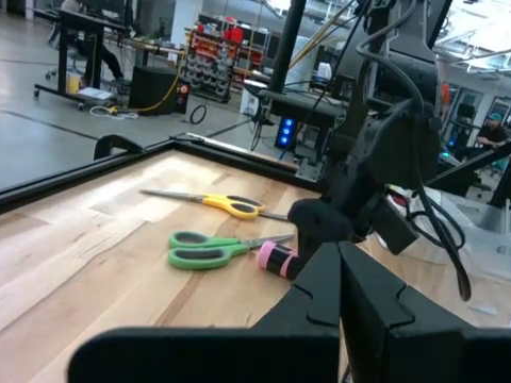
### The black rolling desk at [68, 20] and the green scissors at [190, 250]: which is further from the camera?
The black rolling desk.

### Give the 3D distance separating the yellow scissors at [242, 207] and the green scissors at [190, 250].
6.3 in.

